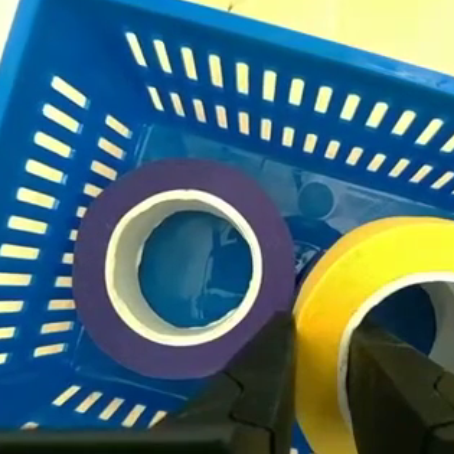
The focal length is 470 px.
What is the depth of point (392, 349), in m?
0.084
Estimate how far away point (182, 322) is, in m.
0.152
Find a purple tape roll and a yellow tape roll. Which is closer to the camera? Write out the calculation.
Purple tape roll: pixel (169, 188), depth ≈ 12.9 cm
Yellow tape roll: pixel (399, 252), depth ≈ 9.3 cm
Compare the depths: 9.3 < 12.9
Closer: yellow tape roll
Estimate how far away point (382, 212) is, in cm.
15.5
